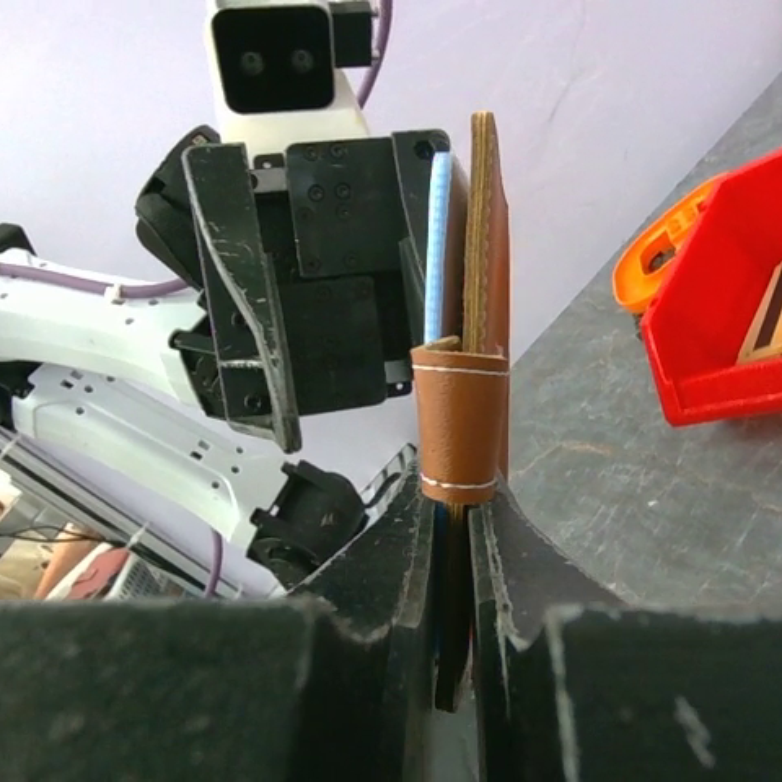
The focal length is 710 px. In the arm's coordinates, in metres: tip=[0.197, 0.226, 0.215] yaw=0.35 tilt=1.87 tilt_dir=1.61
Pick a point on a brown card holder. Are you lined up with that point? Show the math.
Brown card holder: pixel (463, 362)
Spot straight below the gripper: right of the image
Gap right in the image ≈ 0.026 m (as if seen from straight overhead; perspective puts the point's pixel left of the landing spot)
Gap up in the image ≈ -0.021 m
Image right, in the arm's axes = (cos(yaw), sin(yaw)) = (cos(0.35), sin(0.35)) = (0.939, 0.343)
Image up, in the arm's axes = (-sin(yaw), cos(yaw)) = (-0.343, 0.939)
Move = gap right * image right + gap up * image up = 0.026 * (0.939, 0.343) + (-0.021) * (-0.343, 0.939) = (0.032, -0.011) m
Goal = tip + move = (0.197, 0.226) + (0.032, -0.011) = (0.229, 0.215) m
Distance to move = sqrt(0.032^2 + (-0.011)^2) = 0.034 m
Lined up (within 0.02 m)? 0.034 >= 0.02, so no
